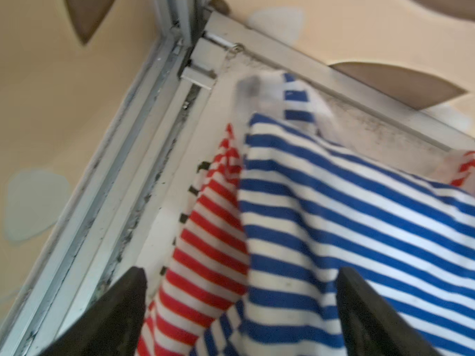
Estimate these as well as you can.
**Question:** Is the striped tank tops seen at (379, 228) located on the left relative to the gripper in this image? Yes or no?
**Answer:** no

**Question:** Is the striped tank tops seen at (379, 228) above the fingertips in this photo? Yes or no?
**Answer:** yes

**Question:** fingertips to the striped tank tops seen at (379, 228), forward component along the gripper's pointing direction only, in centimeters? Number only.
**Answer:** 1.8

